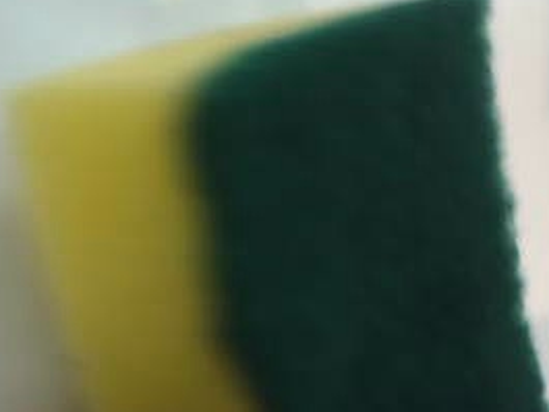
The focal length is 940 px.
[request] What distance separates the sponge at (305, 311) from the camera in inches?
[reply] About 5.1 in from the camera.
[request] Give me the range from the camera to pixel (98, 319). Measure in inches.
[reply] Around 5.1 in.
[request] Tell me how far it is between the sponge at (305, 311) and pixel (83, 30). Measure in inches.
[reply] About 2.0 in, straight-line.
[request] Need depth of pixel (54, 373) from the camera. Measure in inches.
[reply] I'd say 5.3 in.
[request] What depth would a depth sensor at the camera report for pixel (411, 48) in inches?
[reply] Somewhere near 5.9 in.
